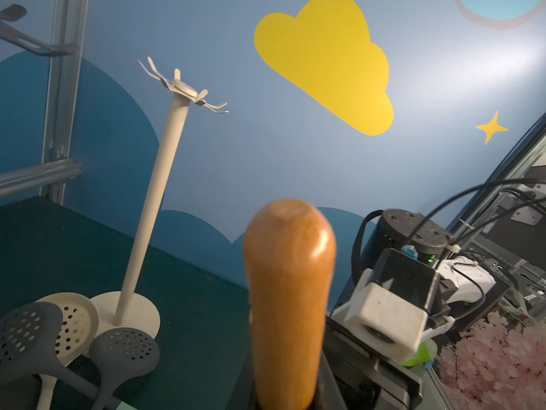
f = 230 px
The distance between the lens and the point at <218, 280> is 24.5in.
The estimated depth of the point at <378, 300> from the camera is 4.8in.
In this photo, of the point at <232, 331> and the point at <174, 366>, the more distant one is the point at <232, 331>.
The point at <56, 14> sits 18.2in from the camera.
